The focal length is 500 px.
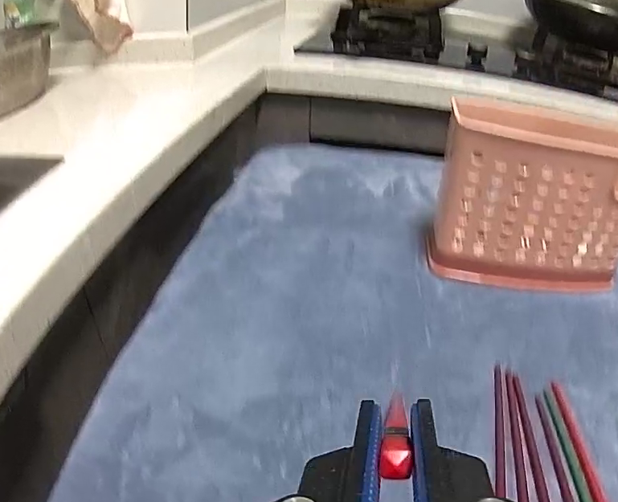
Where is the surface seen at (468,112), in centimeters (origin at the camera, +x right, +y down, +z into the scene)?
(13.1, -12.0, 39.1)

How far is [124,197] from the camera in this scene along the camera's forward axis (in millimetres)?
439

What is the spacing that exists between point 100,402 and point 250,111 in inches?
22.65

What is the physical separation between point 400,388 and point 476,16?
115.1cm

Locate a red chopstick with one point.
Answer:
(396, 435)

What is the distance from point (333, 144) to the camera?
0.85 m

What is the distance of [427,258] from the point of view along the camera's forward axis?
0.45 meters

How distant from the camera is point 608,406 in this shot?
30.6cm

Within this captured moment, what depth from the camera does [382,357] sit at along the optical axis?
35.6cm

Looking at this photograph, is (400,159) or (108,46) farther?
(108,46)

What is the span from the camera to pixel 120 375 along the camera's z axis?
345 mm

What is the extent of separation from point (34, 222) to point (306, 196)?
0.941ft

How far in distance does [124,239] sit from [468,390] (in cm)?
34.8

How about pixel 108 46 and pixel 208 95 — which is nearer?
pixel 208 95

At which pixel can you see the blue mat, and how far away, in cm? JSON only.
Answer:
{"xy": [274, 327], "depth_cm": 38.3}

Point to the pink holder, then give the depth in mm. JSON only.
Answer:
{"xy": [535, 214], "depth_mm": 377}

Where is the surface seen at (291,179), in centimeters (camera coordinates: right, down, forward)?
(-2.1, -8.2, 56.8)

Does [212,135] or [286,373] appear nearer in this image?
[286,373]

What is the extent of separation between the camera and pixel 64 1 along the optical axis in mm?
773

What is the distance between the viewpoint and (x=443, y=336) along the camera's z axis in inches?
14.64
